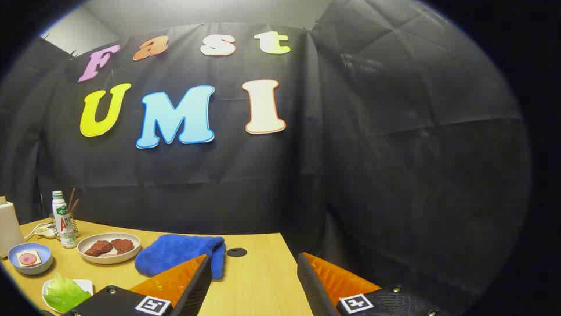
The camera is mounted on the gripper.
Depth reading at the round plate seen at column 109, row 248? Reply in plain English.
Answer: The round plate seen at column 109, row 248 appears at a camera distance of 30.7 cm.
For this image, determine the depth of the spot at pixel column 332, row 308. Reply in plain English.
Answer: From the lens, the spot at pixel column 332, row 308 is about 5.9 cm away.
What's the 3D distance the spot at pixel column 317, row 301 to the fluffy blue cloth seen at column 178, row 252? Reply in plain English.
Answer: The Euclidean distance from the spot at pixel column 317, row 301 to the fluffy blue cloth seen at column 178, row 252 measures 35.9 cm.
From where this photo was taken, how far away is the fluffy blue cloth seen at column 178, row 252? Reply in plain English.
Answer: The camera is separated from the fluffy blue cloth seen at column 178, row 252 by 31.0 cm.
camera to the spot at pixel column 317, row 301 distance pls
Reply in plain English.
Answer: Measured from the camera, the spot at pixel column 317, row 301 is 7.5 cm away.
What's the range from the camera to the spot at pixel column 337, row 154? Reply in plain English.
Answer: From where the picture was taken, the spot at pixel column 337, row 154 is about 74.6 cm away.
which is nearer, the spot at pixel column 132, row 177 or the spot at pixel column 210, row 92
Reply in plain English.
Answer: When the spot at pixel column 132, row 177 and the spot at pixel column 210, row 92 are compared by distance to the camera, the closer is the spot at pixel column 132, row 177.
